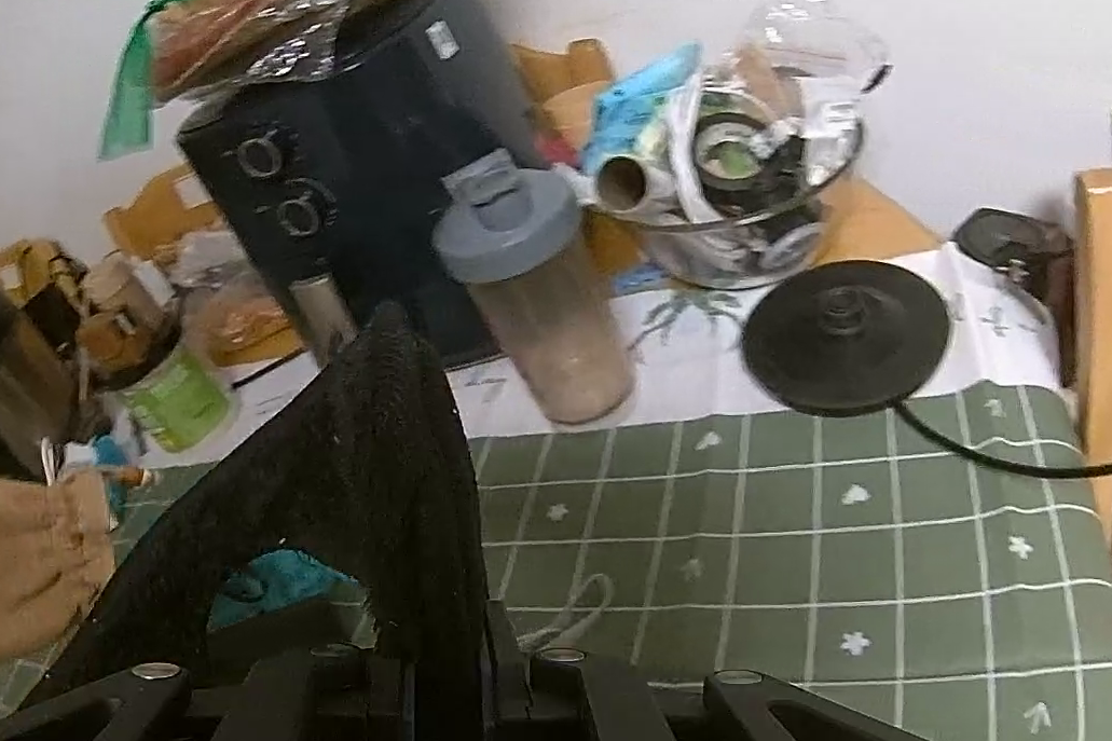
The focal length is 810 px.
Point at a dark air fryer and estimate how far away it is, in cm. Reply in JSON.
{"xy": [326, 179], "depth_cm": 55.8}
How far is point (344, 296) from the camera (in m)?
0.619
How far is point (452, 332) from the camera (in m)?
0.648
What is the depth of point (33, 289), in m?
1.316
